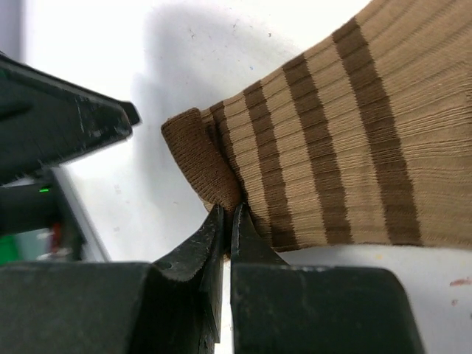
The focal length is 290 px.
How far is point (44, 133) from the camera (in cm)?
11.1
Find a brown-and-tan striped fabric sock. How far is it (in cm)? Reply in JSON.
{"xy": [344, 147], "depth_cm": 10.7}
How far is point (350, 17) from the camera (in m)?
0.106
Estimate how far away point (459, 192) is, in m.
0.084
